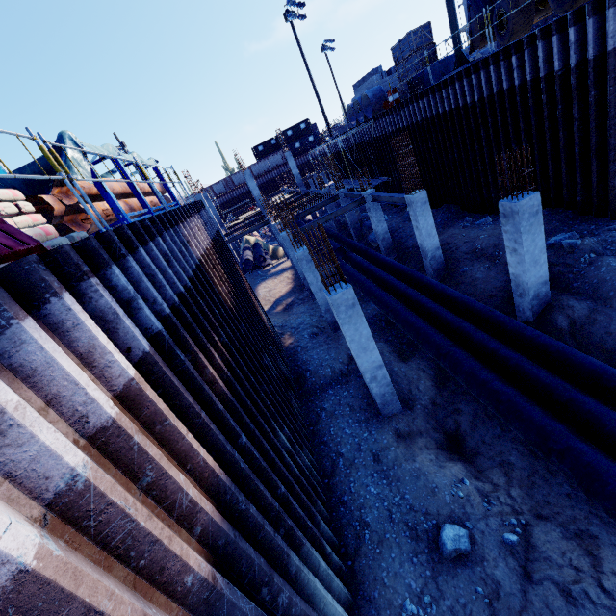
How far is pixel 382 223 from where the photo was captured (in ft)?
56.5

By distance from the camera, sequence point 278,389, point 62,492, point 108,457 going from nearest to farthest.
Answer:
point 62,492
point 108,457
point 278,389

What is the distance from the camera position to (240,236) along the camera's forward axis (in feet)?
84.9

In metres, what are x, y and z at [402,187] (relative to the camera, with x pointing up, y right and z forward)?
(8.54, 6.70, 21.78)

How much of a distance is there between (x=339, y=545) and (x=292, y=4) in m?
38.3

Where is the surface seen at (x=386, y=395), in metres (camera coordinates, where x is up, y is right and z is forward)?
(-2.45, 2.21, 8.67)

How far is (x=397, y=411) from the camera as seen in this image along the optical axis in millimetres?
8977

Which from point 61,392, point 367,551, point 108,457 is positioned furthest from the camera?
point 367,551

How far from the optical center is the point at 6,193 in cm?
440

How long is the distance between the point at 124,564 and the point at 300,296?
1895 cm

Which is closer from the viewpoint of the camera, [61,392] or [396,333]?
[61,392]

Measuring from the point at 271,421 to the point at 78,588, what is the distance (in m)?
4.94

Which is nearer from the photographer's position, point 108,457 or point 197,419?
point 108,457

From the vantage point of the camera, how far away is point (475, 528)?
6.01 m

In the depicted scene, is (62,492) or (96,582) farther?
(62,492)

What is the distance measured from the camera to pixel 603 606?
441 centimetres

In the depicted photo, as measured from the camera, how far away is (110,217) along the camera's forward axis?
621cm

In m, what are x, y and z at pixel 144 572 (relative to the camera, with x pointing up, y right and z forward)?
(-1.79, -1.11, 2.09)

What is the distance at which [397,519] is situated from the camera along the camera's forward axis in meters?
6.65

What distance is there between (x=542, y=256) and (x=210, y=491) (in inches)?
360

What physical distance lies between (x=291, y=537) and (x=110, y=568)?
342 centimetres

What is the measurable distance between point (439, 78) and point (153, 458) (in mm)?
20846

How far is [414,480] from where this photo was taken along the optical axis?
7207mm
